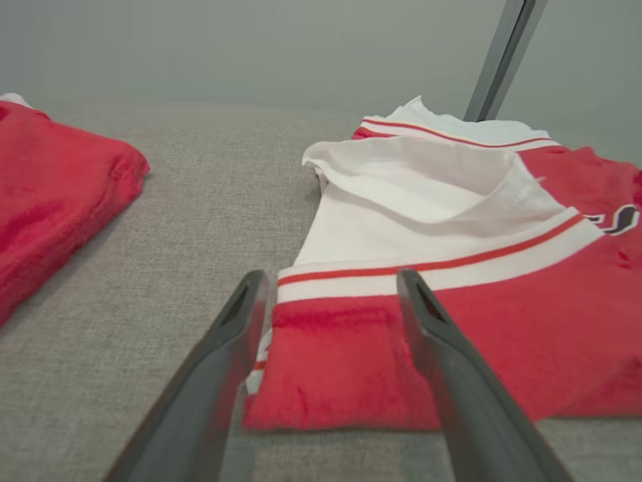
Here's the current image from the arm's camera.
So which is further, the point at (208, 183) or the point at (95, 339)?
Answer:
the point at (208, 183)
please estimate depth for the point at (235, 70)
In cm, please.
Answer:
54.1 cm
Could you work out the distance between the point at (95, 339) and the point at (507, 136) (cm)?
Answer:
29.7 cm
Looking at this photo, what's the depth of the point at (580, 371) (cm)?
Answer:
10.6 cm
